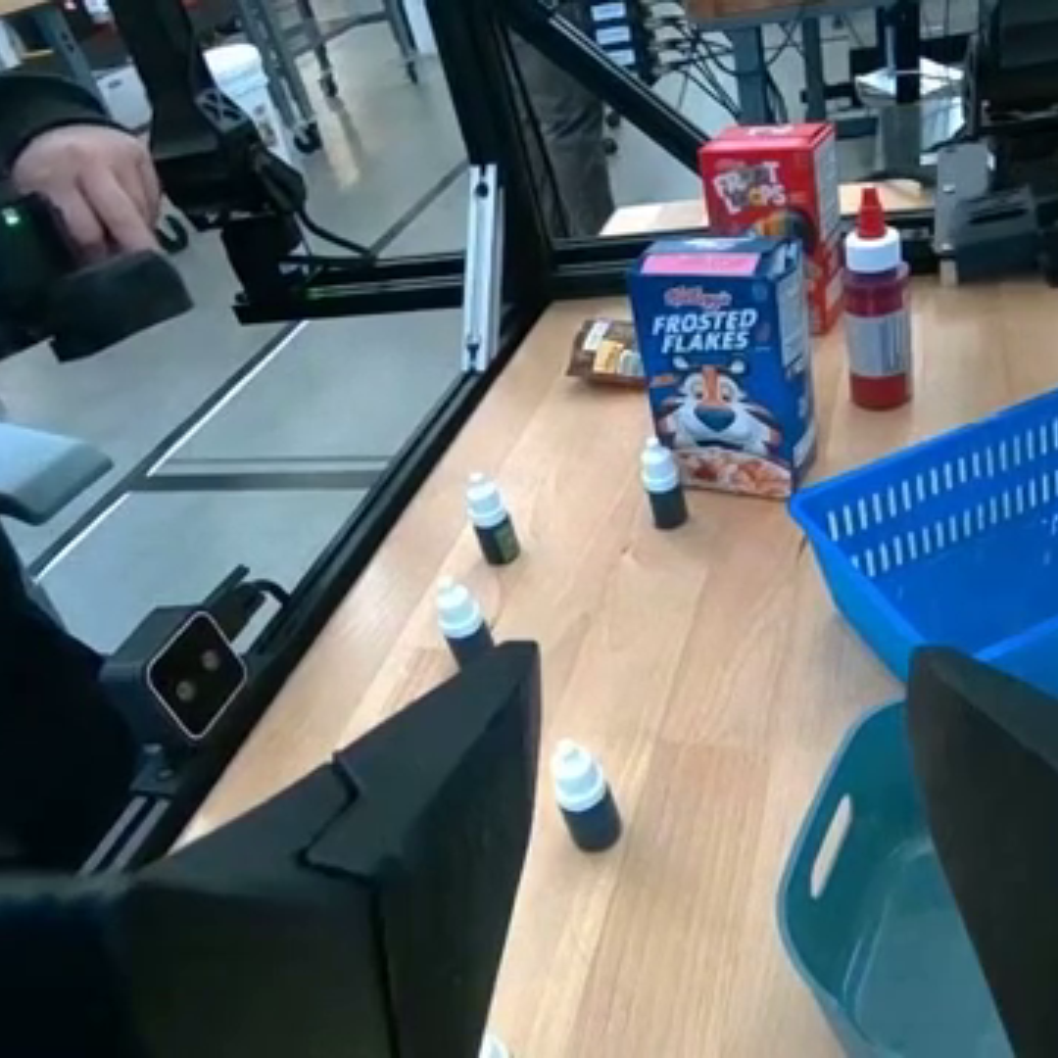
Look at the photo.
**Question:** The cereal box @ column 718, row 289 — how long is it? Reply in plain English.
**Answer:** Around 13 cm long.

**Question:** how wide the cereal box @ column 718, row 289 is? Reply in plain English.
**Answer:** That'd be about 8 cm.

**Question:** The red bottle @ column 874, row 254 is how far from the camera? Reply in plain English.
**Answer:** Roughly 48 cm.

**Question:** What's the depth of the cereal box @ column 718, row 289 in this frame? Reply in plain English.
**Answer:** About 43 cm from the camera.

